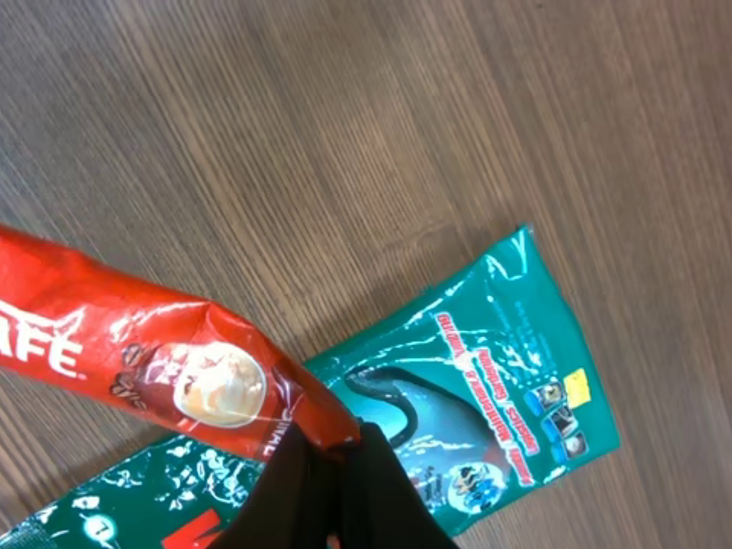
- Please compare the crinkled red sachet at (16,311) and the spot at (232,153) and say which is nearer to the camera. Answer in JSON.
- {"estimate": "crinkled red sachet at (16,311)"}
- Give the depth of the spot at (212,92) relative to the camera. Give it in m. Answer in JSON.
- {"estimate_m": 0.20}
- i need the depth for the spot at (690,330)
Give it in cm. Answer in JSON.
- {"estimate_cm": 29}
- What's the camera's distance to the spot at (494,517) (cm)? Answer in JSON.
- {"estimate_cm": 29}
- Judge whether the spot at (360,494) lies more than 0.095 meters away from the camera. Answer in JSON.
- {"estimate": false}
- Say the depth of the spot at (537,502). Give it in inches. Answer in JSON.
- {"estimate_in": 12}
